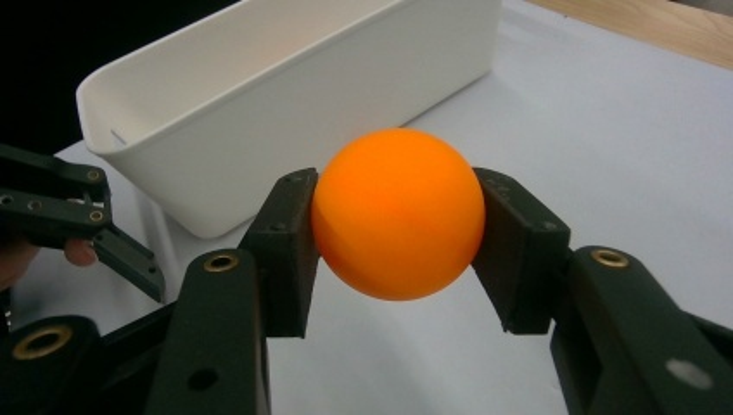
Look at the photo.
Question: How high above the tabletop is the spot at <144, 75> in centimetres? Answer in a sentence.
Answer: It's 8.4 centimeters up.

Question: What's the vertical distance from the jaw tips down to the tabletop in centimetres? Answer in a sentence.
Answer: I'd estimate 10.1 centimeters.

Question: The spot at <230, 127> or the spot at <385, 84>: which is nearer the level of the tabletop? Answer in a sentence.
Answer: It's the spot at <385, 84>.

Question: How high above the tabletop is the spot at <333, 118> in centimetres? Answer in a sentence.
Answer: It's 4.6 centimeters up.

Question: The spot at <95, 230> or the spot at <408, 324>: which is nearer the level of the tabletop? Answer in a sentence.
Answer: The spot at <408, 324> is lower.

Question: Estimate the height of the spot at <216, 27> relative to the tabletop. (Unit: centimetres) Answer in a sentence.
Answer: Its height is 9.2 centimeters.

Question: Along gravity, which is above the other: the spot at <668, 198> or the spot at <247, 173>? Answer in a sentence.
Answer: The spot at <247, 173> is higher.

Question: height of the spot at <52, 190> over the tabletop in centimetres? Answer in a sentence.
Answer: Its height is 9.0 centimeters.

